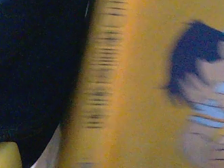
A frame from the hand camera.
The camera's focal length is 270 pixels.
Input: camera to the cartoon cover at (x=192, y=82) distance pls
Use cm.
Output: 9.9
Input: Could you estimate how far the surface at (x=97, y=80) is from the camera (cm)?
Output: 9.5
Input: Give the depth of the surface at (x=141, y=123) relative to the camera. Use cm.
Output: 9.8
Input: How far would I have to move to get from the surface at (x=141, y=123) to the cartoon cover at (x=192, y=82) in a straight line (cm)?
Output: 2.5
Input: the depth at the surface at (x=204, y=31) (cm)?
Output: 10.1
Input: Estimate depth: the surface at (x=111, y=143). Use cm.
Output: 9.6
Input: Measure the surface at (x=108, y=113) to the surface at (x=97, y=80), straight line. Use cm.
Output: 1.2
